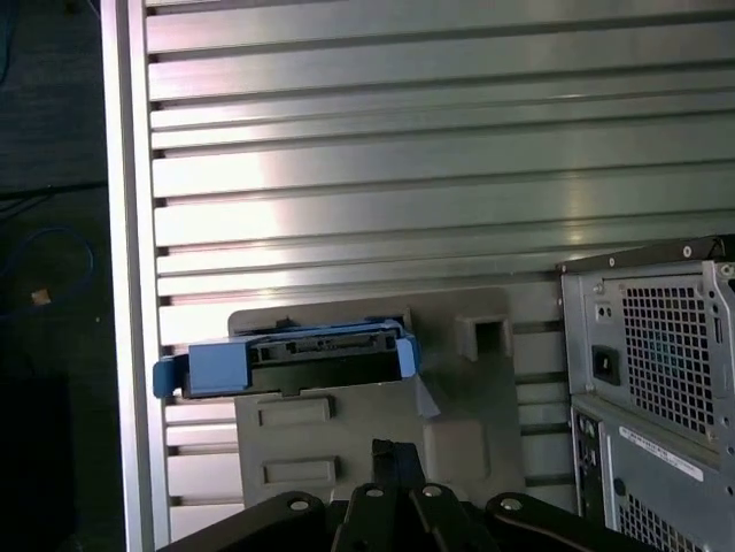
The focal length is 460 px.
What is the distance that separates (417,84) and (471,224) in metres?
0.121

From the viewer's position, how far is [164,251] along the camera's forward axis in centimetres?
36.8

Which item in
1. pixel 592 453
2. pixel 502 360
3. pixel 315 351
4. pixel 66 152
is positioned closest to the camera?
pixel 315 351

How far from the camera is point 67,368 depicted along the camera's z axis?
3.794 ft

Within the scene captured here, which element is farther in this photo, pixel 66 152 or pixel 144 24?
pixel 66 152

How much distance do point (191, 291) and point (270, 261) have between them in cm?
6.8

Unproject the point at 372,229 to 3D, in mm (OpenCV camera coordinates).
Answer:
(4, -41, 360)

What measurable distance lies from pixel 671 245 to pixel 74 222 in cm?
133.3

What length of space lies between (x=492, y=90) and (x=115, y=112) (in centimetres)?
30.5

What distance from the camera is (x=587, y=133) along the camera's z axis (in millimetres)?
360

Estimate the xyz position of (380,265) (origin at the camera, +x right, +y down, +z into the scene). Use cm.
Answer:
(1.0, -1.3, 36.0)

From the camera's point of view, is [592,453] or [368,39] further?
[368,39]

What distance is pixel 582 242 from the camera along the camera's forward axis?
35.8 cm

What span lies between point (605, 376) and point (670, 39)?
0.904 ft

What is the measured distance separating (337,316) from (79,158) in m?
1.167

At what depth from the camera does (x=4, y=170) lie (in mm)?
1191

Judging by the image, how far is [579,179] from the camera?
1.177 feet

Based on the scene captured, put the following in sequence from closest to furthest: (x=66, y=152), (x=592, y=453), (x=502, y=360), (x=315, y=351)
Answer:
(x=315, y=351)
(x=592, y=453)
(x=502, y=360)
(x=66, y=152)

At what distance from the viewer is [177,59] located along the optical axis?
0.369 meters

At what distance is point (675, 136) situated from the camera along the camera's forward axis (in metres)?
0.359

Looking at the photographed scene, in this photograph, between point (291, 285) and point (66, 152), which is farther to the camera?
point (66, 152)

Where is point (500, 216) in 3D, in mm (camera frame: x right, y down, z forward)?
(105, -51, 359)

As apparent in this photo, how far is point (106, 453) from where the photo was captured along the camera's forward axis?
3.744 ft
